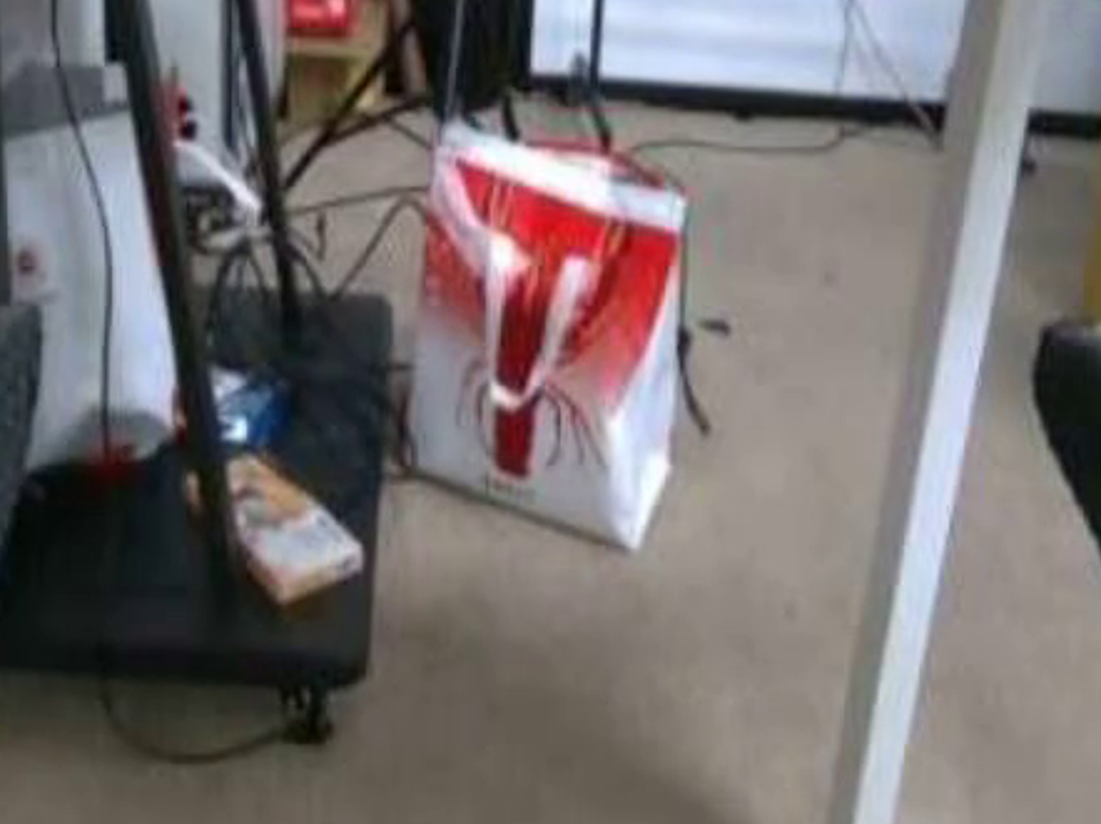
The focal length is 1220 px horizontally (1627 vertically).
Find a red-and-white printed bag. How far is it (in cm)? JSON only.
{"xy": [551, 362], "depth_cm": 132.7}
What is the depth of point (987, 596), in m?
1.350
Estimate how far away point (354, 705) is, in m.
1.123
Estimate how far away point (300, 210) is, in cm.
218.9
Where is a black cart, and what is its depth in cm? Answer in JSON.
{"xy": [103, 596], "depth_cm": 109.1}
